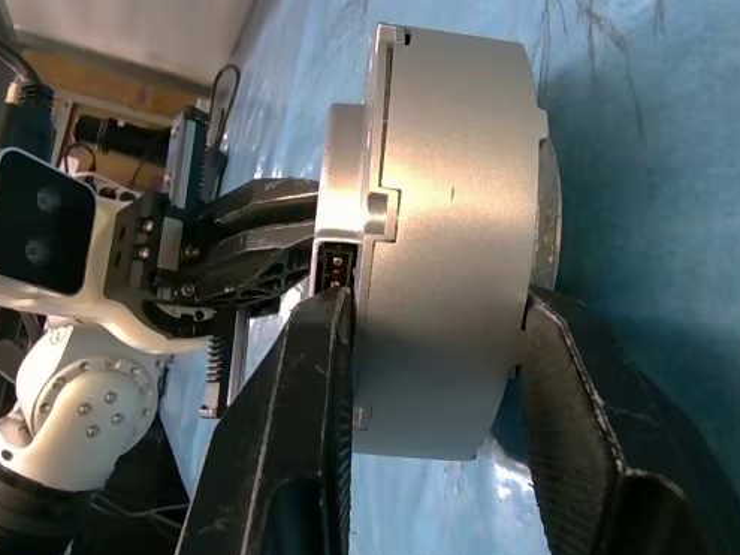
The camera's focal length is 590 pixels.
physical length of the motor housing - 8 cm
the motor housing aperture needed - 4 cm
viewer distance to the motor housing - 9 cm
